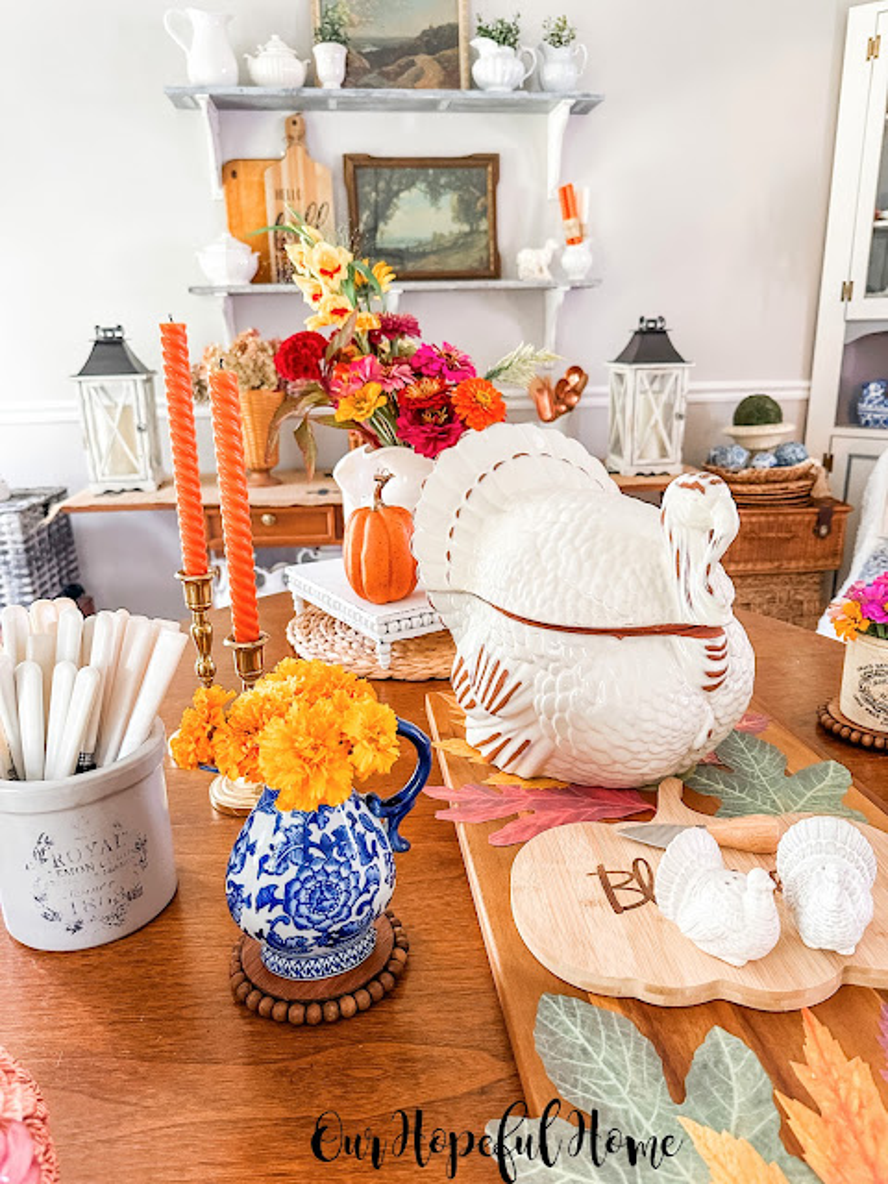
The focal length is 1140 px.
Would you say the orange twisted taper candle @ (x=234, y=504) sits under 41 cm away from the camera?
No
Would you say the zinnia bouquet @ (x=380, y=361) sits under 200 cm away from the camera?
Yes
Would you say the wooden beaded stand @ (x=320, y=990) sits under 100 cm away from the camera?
Yes
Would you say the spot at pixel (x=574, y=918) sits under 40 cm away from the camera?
No
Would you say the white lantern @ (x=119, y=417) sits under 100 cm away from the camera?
No
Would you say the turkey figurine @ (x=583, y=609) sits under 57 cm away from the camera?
No
